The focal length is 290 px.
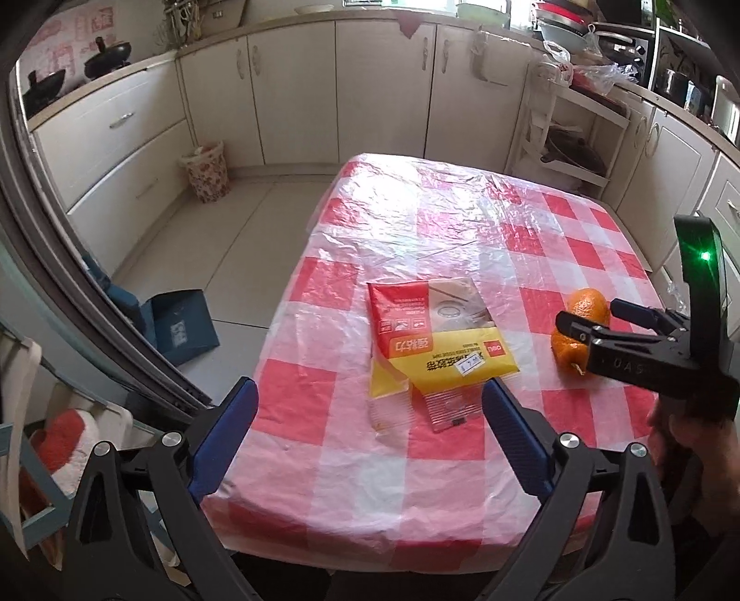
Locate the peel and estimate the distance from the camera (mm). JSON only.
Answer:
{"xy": [585, 298], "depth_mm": 215}

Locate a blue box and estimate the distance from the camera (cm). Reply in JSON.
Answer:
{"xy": [181, 324], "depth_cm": 71.1}

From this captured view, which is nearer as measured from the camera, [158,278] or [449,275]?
[449,275]

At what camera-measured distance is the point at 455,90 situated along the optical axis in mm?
828

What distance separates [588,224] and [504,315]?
0.962 ft

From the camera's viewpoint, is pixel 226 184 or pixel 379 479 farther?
pixel 226 184

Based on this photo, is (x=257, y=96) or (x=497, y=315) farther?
(x=257, y=96)

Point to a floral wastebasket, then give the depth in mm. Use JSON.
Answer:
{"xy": [206, 171], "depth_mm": 1020}

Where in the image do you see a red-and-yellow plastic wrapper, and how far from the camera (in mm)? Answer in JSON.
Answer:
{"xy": [435, 342], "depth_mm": 204}

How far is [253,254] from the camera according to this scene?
0.92 meters

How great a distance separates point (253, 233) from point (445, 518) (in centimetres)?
105.0

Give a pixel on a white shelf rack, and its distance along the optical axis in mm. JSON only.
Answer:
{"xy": [574, 139], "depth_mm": 768}

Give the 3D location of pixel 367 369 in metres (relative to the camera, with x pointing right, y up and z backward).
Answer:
(-0.001, -0.050, -0.204)

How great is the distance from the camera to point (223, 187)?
1136mm

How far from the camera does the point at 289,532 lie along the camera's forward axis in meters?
0.13

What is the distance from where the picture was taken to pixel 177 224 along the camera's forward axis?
1.04m

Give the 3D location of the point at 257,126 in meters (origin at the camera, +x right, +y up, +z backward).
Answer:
(-0.491, 0.772, -1.030)

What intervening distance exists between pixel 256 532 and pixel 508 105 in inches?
51.51

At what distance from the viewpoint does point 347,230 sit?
12.00 inches

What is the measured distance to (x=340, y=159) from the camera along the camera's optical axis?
1.15 m

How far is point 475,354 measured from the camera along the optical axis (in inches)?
7.72

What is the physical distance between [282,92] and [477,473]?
51.11 inches
